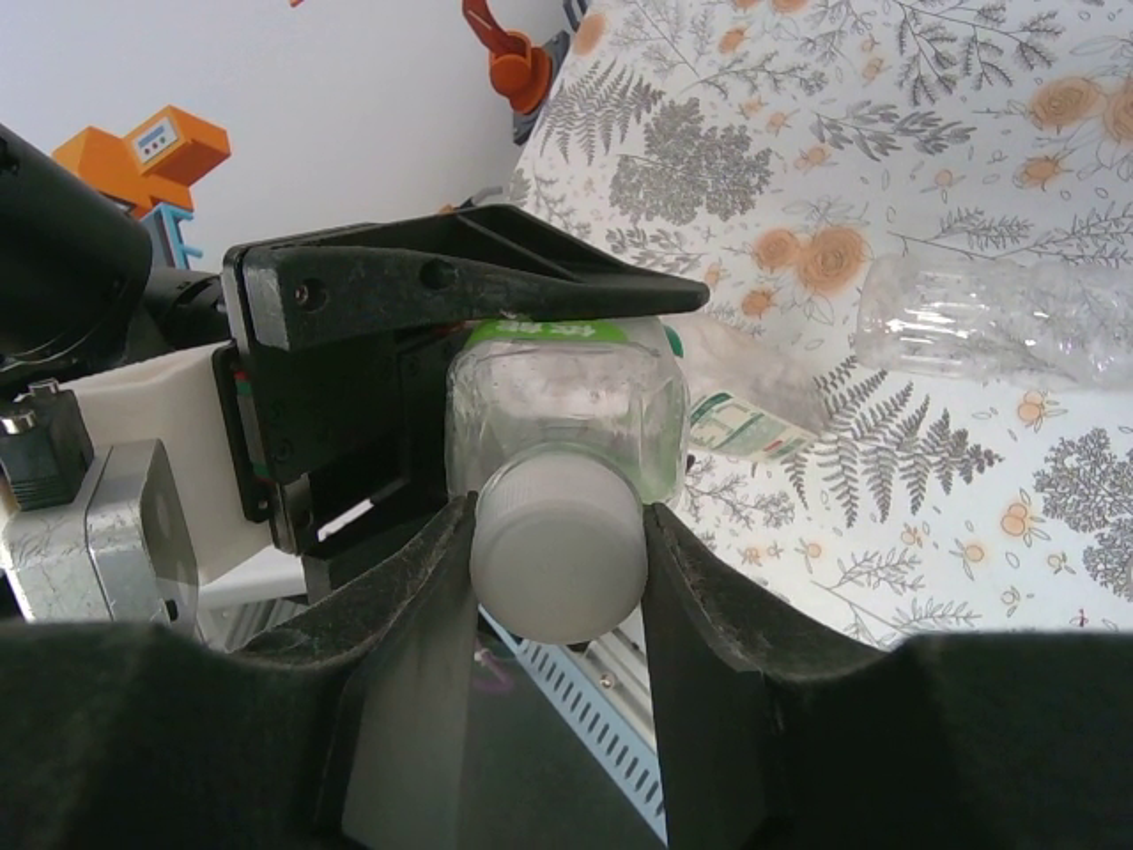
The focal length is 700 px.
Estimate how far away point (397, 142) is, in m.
0.689
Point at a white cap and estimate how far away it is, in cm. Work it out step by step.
Pixel: (560, 562)
Edges: (559, 452), (559, 641)
Apparent size = 641 - 452 = 189 px
Real size ≈ 3.6 cm
Depth = focal length * real size / apparent size = 700 * 3.6 / 189 = 13.3 cm
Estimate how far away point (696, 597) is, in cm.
9.0
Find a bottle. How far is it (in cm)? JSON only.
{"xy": [569, 411], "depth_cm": 16.0}
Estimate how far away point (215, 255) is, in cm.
63.3
